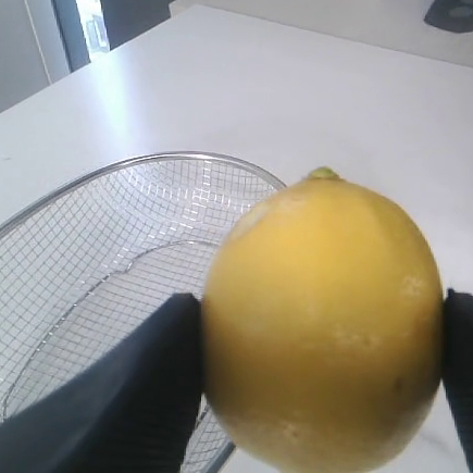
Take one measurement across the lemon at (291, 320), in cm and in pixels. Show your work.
Real size ~ 4.9 cm
Edges: (202, 320), (440, 320)
Apparent size = 440 - 202 = 238 px
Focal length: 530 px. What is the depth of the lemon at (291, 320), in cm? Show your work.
Distance from the camera = focal length * real size / apparent size = 530 * 4.9 / 238 = 10.9 cm
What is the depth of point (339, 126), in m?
0.589
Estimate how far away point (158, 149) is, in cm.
53.9
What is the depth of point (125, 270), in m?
0.408
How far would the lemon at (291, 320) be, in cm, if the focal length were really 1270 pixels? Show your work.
Distance from the camera = focal length * real size / apparent size = 1270 * 4.9 / 238 = 26.1 cm
